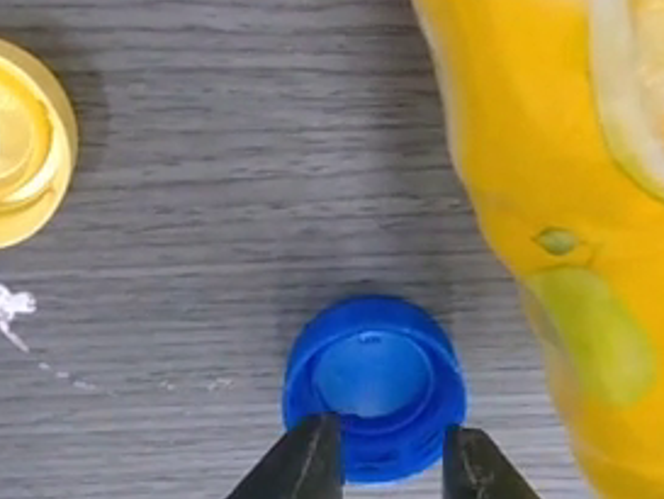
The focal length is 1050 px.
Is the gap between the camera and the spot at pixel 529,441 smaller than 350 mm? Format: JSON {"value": true}
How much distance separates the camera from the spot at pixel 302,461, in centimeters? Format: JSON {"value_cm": 12.3}
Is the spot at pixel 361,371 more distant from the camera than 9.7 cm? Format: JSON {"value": true}
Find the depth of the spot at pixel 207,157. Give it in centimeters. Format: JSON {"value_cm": 16.8}
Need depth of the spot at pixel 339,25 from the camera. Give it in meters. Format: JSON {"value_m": 0.161}
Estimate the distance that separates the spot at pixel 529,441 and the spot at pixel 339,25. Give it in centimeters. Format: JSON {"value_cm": 8.3}
